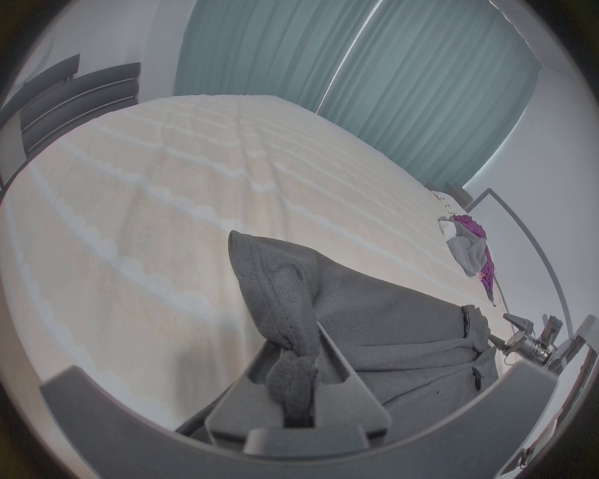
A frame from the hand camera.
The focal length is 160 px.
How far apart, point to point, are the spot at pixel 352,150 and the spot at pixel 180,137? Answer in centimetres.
57.3

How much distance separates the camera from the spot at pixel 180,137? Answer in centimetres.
19.3

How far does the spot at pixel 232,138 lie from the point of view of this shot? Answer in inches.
9.6

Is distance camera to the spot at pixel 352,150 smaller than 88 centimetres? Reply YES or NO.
YES

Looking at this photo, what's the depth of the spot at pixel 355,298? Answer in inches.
5.7

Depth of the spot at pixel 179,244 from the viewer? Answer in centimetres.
11.1

